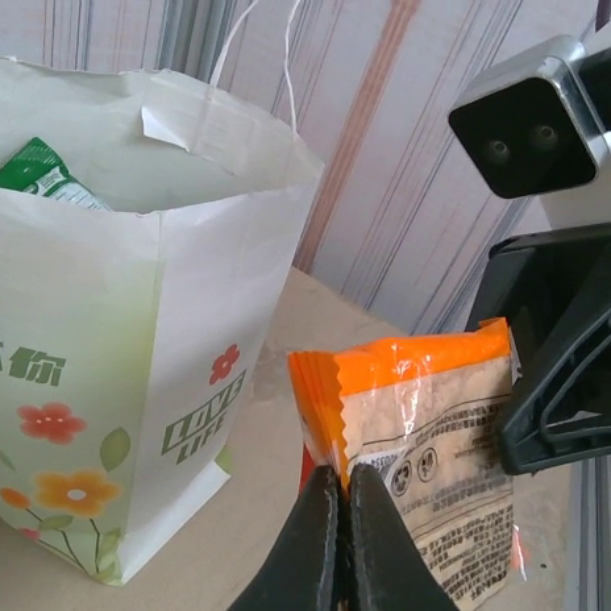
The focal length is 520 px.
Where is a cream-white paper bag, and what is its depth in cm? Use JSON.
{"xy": [203, 275], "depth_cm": 23.3}
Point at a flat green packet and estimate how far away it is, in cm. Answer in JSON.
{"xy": [38, 171], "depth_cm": 29.7}
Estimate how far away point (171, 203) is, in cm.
38.7
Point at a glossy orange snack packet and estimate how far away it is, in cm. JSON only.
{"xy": [428, 394], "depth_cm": 11.7}
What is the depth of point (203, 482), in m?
0.393
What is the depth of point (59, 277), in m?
0.188
